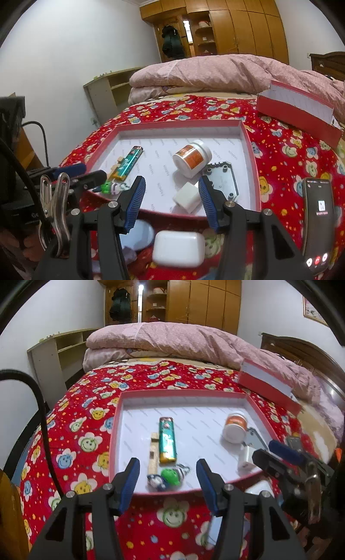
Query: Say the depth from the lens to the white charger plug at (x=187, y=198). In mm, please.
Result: Around 142 millimeters
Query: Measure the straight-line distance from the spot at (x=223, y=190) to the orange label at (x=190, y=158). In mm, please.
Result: Around 62 millimeters
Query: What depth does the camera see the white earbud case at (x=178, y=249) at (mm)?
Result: Around 104 millimeters
